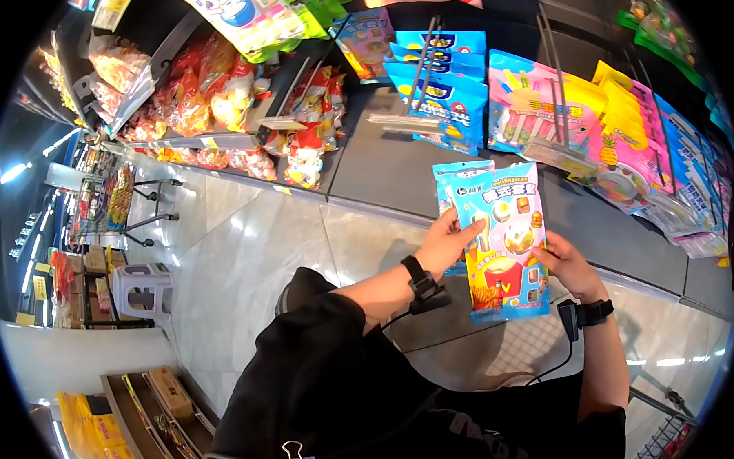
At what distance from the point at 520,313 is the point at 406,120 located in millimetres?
377

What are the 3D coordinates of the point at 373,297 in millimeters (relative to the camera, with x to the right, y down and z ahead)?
(9, 95, 343)

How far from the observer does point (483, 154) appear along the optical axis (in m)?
0.556

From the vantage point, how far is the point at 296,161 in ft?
2.282

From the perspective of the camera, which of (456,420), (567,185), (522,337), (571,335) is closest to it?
(456,420)

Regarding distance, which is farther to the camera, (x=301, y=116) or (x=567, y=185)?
(x=301, y=116)

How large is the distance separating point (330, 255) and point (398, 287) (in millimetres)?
577

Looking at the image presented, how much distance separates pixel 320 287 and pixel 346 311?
0.121 meters

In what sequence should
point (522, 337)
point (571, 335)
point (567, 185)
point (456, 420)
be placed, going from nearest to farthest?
1. point (456, 420)
2. point (571, 335)
3. point (567, 185)
4. point (522, 337)

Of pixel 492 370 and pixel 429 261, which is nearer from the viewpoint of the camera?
pixel 429 261

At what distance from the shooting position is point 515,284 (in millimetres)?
367

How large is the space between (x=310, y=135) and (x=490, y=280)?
576 mm

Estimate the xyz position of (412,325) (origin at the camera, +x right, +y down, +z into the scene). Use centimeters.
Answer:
(14.5, 30.7, 75.4)

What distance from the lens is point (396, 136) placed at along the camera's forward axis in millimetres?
654

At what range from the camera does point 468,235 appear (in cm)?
36.5

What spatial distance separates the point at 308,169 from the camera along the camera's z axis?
70.3 cm

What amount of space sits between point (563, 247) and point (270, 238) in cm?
104.8

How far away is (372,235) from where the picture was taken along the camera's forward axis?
859 millimetres

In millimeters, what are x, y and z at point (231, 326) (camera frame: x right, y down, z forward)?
(-726, 515, 1123)

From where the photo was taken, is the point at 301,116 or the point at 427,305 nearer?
the point at 427,305

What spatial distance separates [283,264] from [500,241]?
2.811ft

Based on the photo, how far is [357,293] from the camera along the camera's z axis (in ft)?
1.139

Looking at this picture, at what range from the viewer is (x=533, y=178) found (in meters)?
0.341
